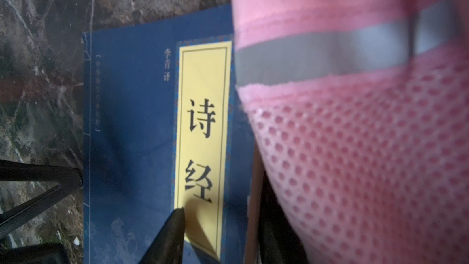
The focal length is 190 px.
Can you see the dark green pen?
no

At which pixel can you see the yellow title label, and how far away, in cm?
(203, 124), 9 centimetres

